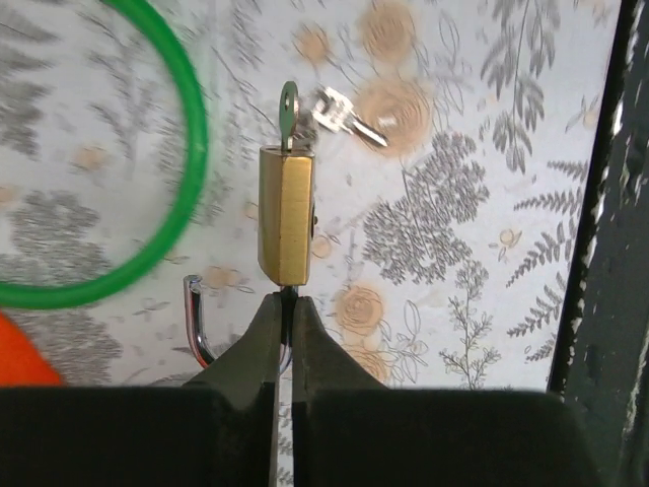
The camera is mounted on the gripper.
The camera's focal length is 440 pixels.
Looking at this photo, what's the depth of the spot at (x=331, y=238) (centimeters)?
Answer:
It's roughly 24.0 cm from the lens.
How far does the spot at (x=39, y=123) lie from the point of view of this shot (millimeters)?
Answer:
The spot at (x=39, y=123) sits about 222 mm away.
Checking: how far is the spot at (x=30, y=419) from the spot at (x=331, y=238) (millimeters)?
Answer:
It's about 212 mm.
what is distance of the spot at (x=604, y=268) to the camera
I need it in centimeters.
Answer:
It's about 25.0 cm away.
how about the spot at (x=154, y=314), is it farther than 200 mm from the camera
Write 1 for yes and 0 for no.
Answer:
1
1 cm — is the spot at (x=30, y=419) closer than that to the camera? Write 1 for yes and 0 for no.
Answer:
0
